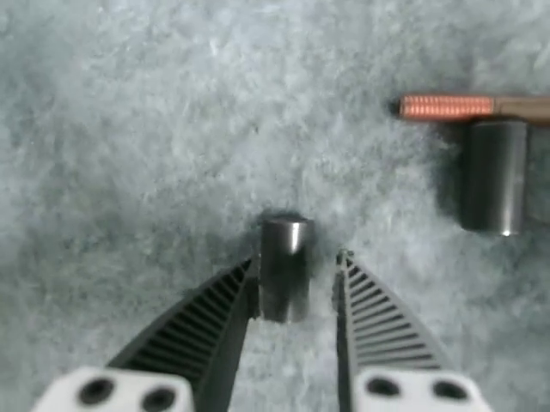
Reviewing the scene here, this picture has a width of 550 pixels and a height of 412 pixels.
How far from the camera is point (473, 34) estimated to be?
0.126 metres

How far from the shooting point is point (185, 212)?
0.460ft

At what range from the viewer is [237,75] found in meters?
0.136

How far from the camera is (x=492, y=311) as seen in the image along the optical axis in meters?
0.129

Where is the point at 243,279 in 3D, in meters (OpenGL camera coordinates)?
(-0.009, -0.022, -0.118)

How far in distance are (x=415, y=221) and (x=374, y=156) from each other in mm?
26

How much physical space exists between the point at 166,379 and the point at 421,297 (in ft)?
0.299

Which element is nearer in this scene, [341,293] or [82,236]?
[341,293]

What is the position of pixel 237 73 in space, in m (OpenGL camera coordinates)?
(-0.013, 0.046, -0.136)

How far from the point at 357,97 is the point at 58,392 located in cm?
11.5

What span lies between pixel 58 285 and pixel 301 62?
0.121m

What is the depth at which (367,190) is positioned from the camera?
0.433 ft

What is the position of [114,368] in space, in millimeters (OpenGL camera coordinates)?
(-33, -34, -81)

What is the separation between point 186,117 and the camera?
13.8cm

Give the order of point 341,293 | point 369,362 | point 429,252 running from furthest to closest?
point 429,252 → point 341,293 → point 369,362

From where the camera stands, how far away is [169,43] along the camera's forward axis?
138 mm

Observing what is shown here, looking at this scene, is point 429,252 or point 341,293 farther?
point 429,252

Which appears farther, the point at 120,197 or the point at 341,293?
the point at 120,197

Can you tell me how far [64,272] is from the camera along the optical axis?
147 millimetres

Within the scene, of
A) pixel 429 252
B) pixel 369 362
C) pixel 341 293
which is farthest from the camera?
pixel 429 252

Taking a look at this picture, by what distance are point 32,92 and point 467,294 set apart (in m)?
0.171

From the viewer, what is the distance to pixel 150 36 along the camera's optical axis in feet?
0.455

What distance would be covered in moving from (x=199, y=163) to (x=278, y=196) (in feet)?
0.101
